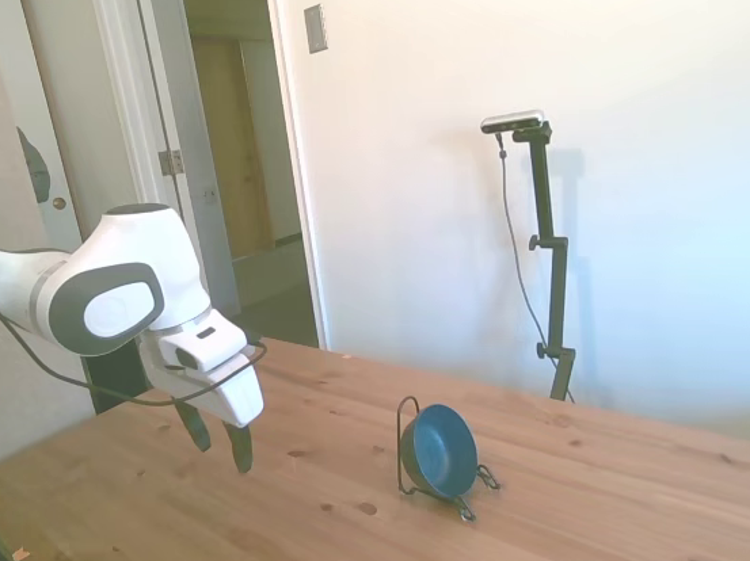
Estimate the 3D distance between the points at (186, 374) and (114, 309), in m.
0.156
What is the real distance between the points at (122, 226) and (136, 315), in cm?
9.2
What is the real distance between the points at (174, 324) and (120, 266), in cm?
9.4
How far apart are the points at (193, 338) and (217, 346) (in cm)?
3.2
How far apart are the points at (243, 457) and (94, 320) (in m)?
0.270
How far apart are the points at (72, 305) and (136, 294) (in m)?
0.058
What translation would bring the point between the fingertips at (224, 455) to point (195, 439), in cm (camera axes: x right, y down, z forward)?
-4.1, -1.8, 1.1
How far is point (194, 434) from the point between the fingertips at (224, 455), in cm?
5.0
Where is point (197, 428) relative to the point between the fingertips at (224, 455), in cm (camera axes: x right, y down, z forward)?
-3.9, -3.3, 1.1
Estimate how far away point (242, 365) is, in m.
0.592
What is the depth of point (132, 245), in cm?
54.0
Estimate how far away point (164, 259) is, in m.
0.562
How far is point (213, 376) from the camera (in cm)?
57.3
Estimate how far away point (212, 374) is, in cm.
57.4
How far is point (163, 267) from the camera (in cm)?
56.2
